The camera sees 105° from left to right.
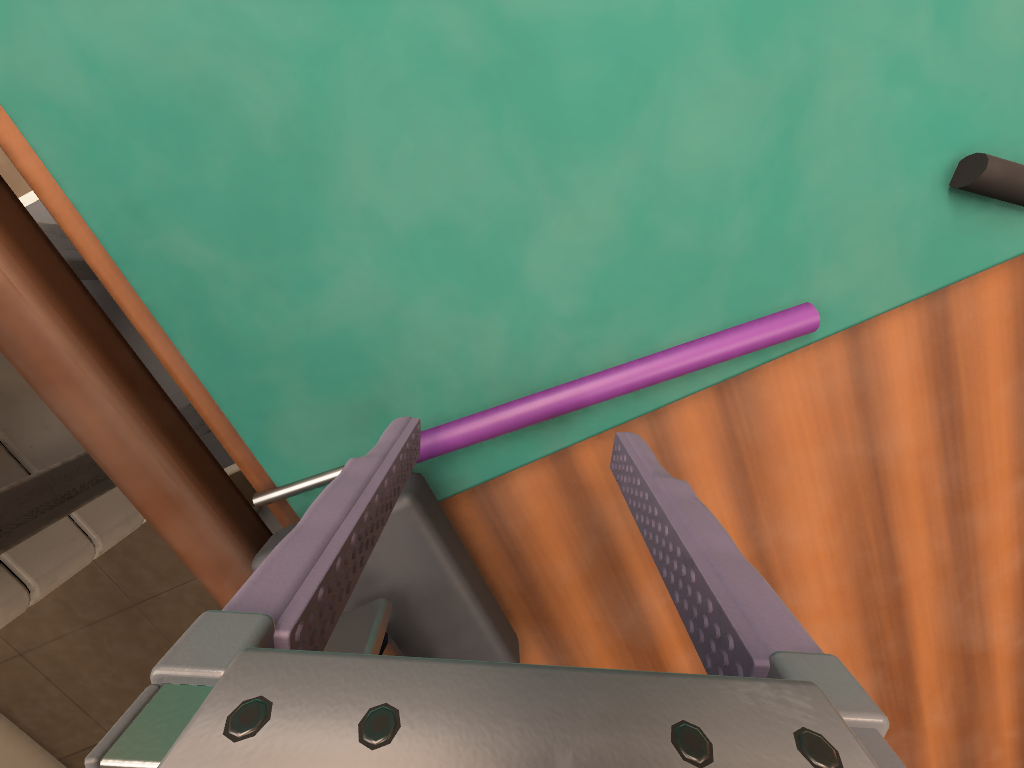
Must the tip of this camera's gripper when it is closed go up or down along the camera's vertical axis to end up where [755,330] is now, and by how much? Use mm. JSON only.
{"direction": "up", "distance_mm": 50}

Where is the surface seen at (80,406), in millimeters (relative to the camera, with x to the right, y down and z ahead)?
(-192, 10, 175)

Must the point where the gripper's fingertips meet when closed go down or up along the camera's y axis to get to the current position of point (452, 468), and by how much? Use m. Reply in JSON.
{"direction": "down", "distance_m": 0.020}

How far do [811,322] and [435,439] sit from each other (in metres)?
0.19

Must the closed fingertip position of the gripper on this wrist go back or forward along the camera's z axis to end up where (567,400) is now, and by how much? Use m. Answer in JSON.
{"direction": "forward", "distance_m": 0.026}

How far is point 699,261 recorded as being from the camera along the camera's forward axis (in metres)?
0.18

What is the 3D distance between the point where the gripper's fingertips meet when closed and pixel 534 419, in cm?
3.1

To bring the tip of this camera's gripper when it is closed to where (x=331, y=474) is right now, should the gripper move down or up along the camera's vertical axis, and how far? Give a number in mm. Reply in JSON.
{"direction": "down", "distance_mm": 22}

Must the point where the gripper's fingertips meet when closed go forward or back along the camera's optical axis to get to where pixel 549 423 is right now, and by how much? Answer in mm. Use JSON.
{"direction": "forward", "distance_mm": 36}

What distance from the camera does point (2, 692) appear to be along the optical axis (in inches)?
46.99

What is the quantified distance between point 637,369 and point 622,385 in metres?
0.01

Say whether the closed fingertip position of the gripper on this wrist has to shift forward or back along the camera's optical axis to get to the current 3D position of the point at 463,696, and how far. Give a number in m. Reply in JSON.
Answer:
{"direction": "back", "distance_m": 0.116}

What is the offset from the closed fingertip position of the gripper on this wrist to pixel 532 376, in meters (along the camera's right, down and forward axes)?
(0.008, -0.029, 0.029)

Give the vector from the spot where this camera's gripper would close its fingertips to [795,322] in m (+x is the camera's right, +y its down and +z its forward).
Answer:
(0.132, -0.054, 0.020)

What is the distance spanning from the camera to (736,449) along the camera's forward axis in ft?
0.72

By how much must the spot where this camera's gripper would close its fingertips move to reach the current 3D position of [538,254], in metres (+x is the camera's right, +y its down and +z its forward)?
(0.010, -0.083, 0.012)

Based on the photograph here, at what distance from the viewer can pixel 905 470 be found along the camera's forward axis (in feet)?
0.75

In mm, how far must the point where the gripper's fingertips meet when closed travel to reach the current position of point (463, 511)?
79

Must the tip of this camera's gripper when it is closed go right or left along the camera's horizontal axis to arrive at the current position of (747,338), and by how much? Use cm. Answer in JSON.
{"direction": "right", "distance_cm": 11.0}
